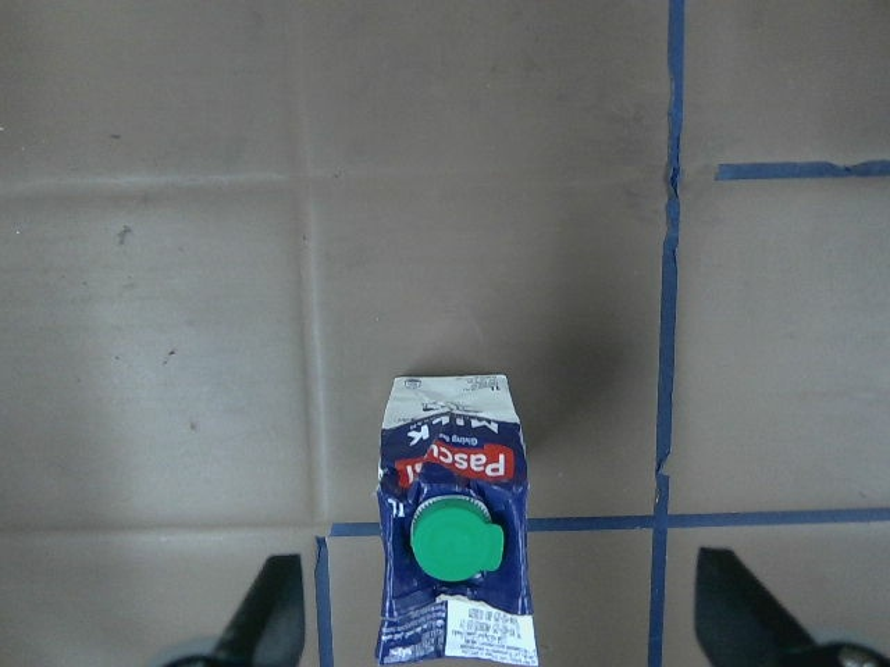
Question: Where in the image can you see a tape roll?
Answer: I can't find the tape roll in this picture.

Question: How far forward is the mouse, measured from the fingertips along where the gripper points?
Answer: This photo doesn't show any mouse.

Question: From the wrist camera view, how far is the milk from the fingertips?
Answer: Looks like 8.8 cm.

